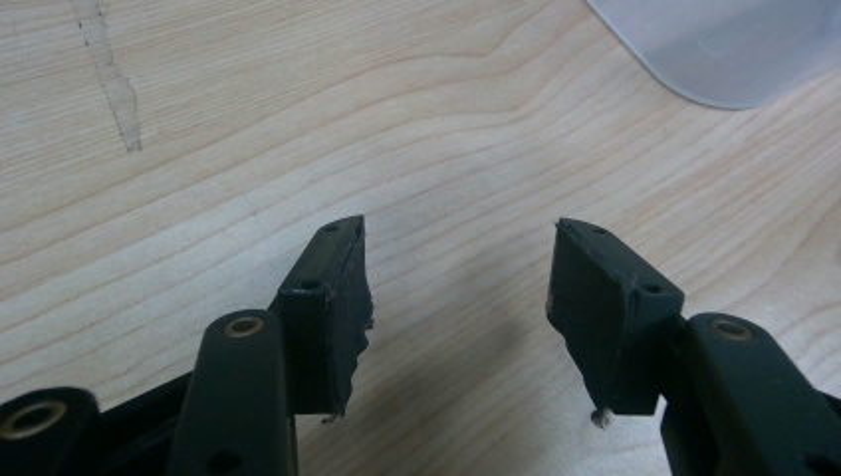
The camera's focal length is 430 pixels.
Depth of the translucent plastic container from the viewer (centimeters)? 15.5 centimetres
